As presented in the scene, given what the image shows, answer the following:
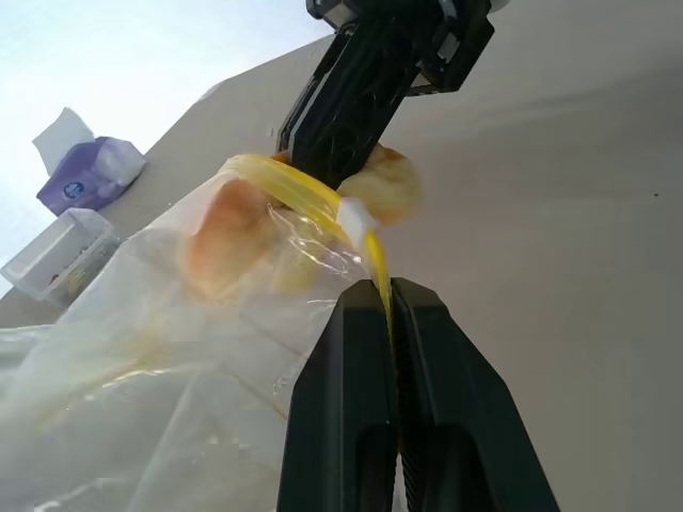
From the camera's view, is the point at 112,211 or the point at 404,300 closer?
the point at 404,300

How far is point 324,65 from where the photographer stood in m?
0.145

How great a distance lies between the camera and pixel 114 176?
2.452 ft

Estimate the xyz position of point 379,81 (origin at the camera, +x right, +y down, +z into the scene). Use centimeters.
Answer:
(1.2, -5.8, 14.0)

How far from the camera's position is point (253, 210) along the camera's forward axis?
13.6 centimetres

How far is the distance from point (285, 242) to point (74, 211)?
1.908 feet

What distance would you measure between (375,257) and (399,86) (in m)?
0.076

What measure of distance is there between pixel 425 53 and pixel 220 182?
0.080 metres

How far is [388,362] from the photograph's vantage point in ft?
0.220

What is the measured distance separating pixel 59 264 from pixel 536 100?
0.615 m

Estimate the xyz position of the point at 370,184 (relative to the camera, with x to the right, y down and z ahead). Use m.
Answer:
(0.010, -0.027, 0.152)

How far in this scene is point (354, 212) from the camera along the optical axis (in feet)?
0.326

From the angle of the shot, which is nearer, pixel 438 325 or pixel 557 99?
pixel 438 325

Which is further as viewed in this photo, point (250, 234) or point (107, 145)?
point (107, 145)

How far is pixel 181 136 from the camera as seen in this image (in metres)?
0.815

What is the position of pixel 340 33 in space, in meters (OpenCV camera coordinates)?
(-0.001, -0.074, 0.139)

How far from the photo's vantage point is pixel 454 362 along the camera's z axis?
6.7 cm

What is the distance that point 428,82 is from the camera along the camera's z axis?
0.152 metres

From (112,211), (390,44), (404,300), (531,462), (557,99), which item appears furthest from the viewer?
(112,211)

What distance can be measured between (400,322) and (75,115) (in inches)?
32.91

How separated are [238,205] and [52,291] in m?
0.500

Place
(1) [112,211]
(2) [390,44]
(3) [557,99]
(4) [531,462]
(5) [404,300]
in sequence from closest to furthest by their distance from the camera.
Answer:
(4) [531,462]
(5) [404,300]
(2) [390,44]
(3) [557,99]
(1) [112,211]

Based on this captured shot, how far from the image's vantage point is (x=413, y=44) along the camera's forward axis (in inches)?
5.51
